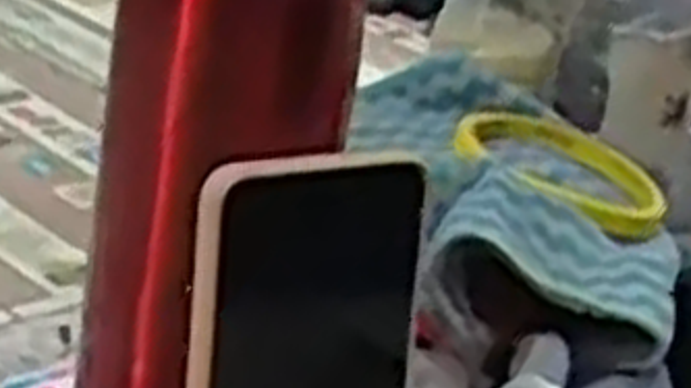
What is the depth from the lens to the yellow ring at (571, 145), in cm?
69.6
